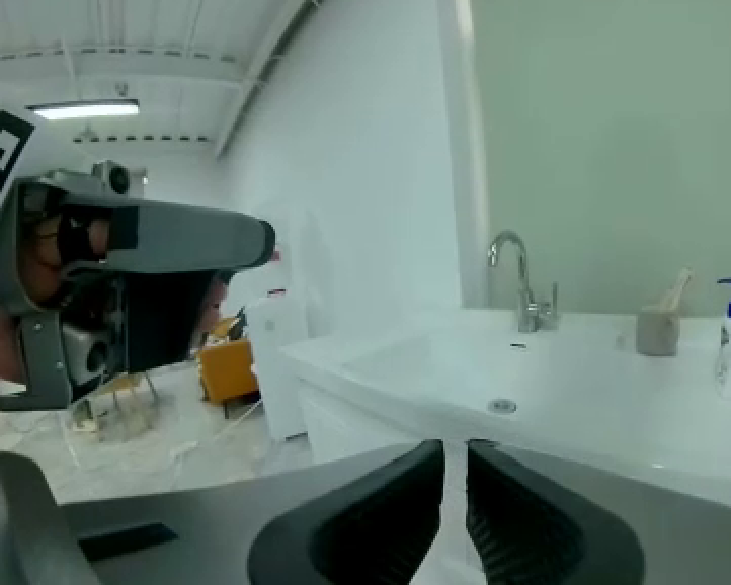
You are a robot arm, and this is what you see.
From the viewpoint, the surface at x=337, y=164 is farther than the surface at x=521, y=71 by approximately 0.782 m.
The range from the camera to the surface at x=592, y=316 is 0.628 m.
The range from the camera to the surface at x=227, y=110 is 3.462 m.
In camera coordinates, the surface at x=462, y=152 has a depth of 0.942 m.
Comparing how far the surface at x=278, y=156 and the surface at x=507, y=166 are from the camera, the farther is the surface at x=278, y=156.
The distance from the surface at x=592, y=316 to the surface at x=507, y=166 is 0.588 m.
